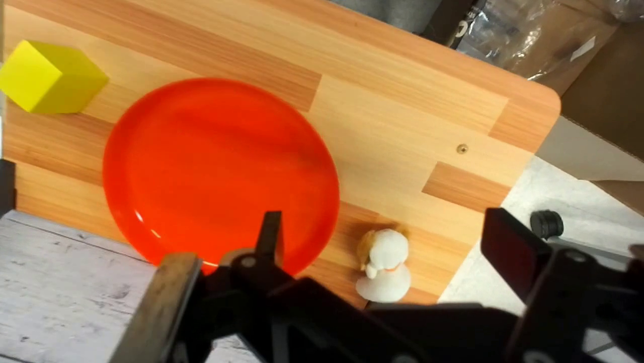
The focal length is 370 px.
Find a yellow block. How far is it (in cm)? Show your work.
Pixel: (53, 78)
Edges: (22, 108), (76, 49)
Size in the image = √((76 - 22)² + (108 - 49)²) = 80 px
Actual size ≈ 5.4 cm
Depth = focal length × actual size / size in the image = 370 × 5.4 / 80 = 25.0 cm
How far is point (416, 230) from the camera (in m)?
0.325
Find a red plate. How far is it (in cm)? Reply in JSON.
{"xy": [222, 172], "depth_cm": 30.7}
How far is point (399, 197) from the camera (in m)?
0.313
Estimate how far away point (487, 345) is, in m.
0.083
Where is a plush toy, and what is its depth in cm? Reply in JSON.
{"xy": [387, 262], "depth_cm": 30.7}
